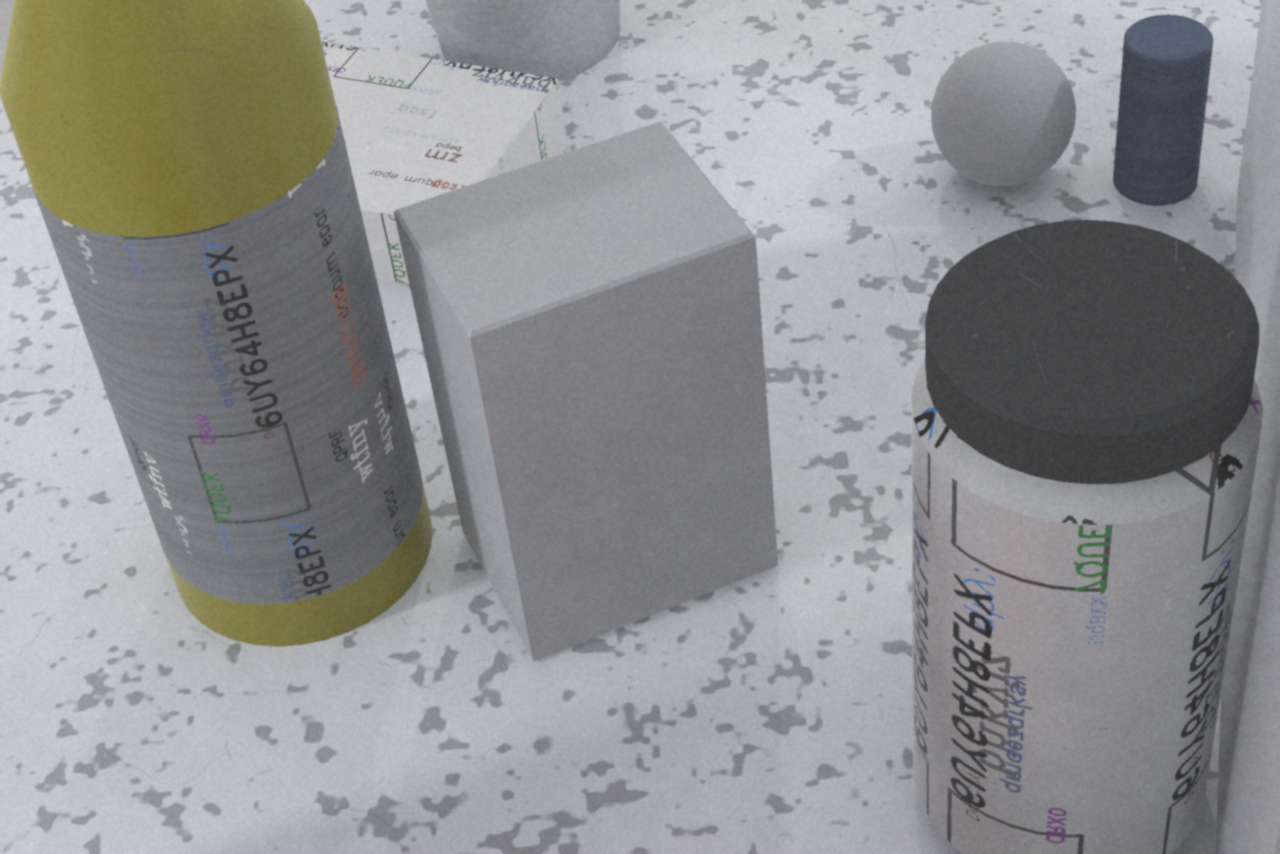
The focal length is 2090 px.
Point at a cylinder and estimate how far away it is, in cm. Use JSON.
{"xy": [1162, 109], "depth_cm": 55.5}
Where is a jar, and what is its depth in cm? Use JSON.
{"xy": [1077, 536], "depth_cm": 34.6}
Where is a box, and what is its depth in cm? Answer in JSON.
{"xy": [597, 383], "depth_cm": 43.2}
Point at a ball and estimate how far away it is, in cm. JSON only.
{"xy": [1003, 113], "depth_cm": 56.2}
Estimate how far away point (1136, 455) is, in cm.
33.6
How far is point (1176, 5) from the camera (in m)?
0.65
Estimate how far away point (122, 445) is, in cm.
54.5
